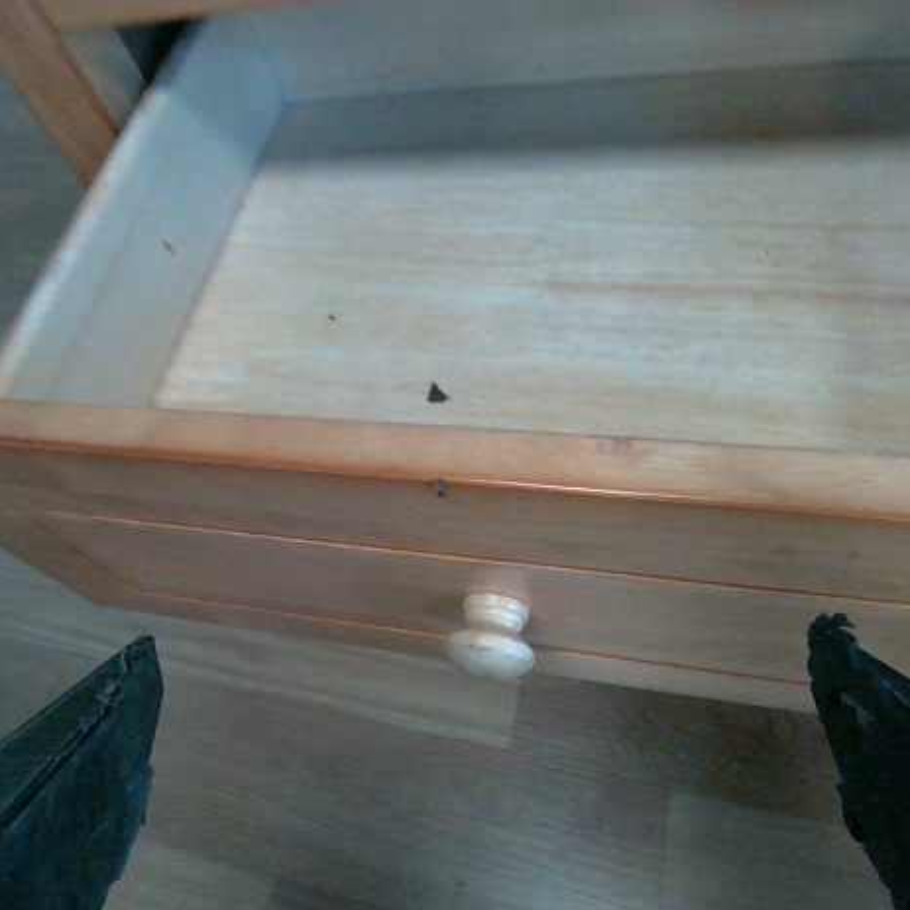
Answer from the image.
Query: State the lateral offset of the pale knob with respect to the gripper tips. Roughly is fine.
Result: 14mm right.
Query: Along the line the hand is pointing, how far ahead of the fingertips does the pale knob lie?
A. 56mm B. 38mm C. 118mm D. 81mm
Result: D
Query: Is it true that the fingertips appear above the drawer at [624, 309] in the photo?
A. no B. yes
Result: A
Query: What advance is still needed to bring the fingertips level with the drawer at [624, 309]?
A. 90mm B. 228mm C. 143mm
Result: B
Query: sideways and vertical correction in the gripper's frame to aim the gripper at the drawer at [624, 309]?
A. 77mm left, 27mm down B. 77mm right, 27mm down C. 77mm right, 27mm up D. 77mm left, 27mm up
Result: B
